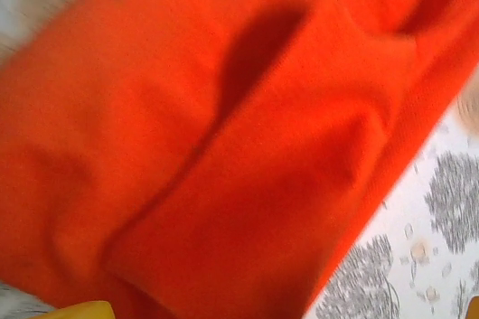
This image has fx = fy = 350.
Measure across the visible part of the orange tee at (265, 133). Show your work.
Actual span: about 16.6 cm
Endpoints: (68, 6), (378, 206)
Apparent span = sqrt((378 - 68)^2 + (206 - 6)^2) = 369 px
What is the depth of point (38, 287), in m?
0.143
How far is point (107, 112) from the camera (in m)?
0.139
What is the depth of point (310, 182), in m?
0.143
